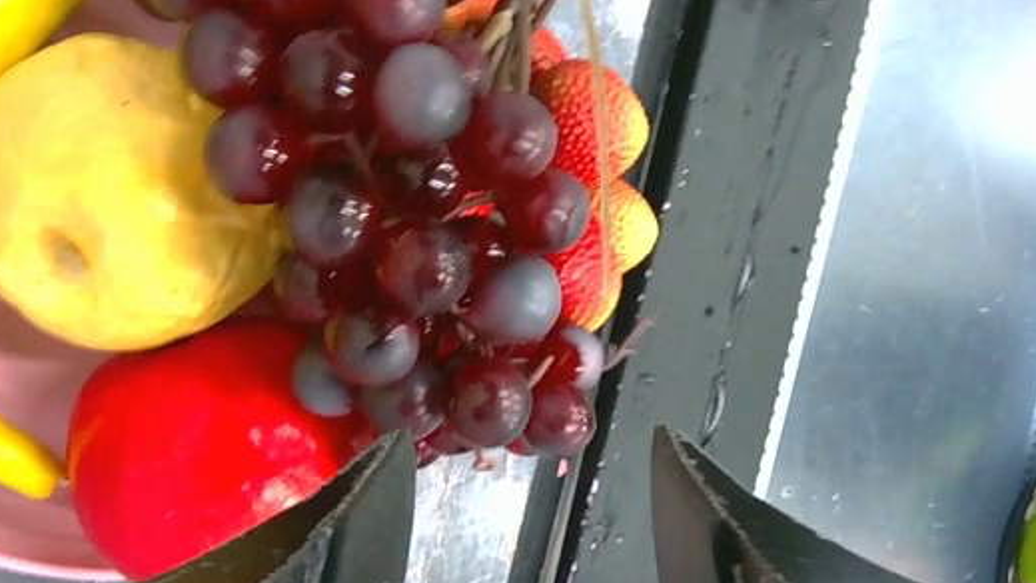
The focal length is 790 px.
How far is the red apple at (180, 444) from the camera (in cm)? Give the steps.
Actual size ≈ 6.0 cm
Endpoints: (74, 502), (290, 384)
Apparent size = √((290 − 74)² + (502 − 384)²) = 246 px
Distance = focal length × actual size ÷ apparent size = 790 × 6.0 ÷ 246 = 19.3 cm
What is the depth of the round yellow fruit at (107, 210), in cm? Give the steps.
Actual size ≈ 6.9 cm
Endpoints: (20, 62), (181, 336)
Apparent size = √((181 − 20)² + (336 − 62)²) = 318 px
Distance = focal length × actual size ÷ apparent size = 790 × 6.9 ÷ 318 = 17.1 cm
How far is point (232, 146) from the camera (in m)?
0.15
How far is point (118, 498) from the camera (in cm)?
18.5
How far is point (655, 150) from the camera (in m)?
0.37
